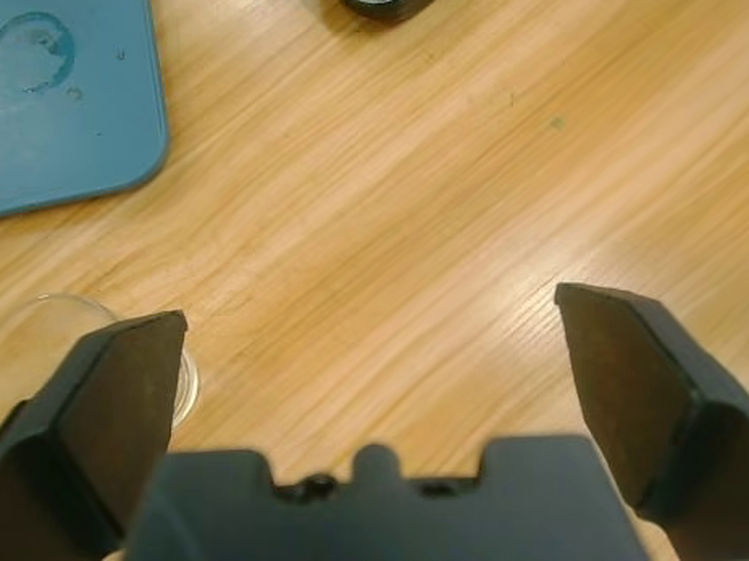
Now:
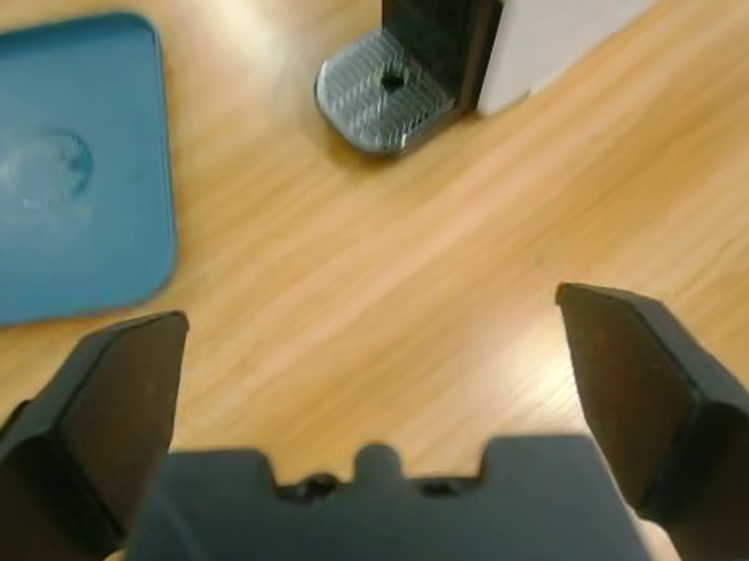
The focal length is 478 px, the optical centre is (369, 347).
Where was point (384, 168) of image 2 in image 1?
[385, 30]
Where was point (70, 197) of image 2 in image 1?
[53, 83]
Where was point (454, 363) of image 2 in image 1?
[466, 235]
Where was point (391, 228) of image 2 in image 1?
[395, 95]
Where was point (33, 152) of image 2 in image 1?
[12, 37]
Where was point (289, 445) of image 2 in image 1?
[298, 326]
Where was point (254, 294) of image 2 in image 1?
[252, 173]
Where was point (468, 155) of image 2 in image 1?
[476, 12]
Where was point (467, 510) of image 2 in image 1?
on the gripper
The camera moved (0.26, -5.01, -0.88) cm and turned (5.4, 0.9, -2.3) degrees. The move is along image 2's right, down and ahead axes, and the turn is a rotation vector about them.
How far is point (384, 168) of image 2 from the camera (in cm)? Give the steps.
Match in image 1: (385, 30)
Lens distortion: small
With the camera's turn undone = (385, 30) rotated by (-5.4, -0.9, 2.3) degrees = (388, 92)
Shift in y = 92 - 168 = -76 px
Pixels from centre = 92 - 347 = -255 px
Depth = (focal length × move down - pixels from centre × move ahead) / shift = (478 × (-5.01) - (-255) × (-0.88)) / (-76) = (-2394.78 - 224.4) / (-76) = -2619.18 / (-76) = 34.5 cm
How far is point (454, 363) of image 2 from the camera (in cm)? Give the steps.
Match in image 1: (466, 235)
Lens distortion: small
With the camera's turn undone = (466, 235) rotated by (-5.4, -0.9, 2.3) degrees = (460, 286)
Shift in y = 286 - 363 = -77 px
Pixels from centre = 286 - 347 = -61 px
Depth = (focal length × move down - pixels from centre × move ahead) / shift = (478 × (-5.01) - (-61) × (-0.88)) / (-77) = (-2394.78 - 53.68) / (-77) = -2448.46 / (-77) = 31.8 cm
